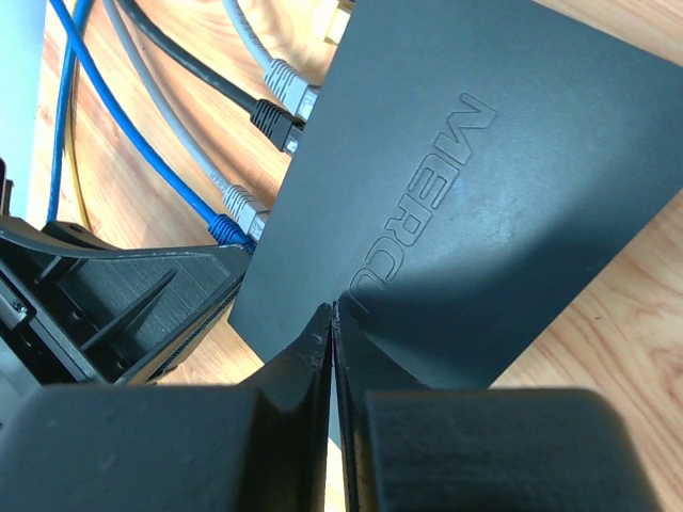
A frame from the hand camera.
Question: The switch at <480, 192> sideways from the fingers: how far?
Answer: right 0.04 metres

Question: i need the depth for the switch at <480, 192>
Answer: 0.11 metres

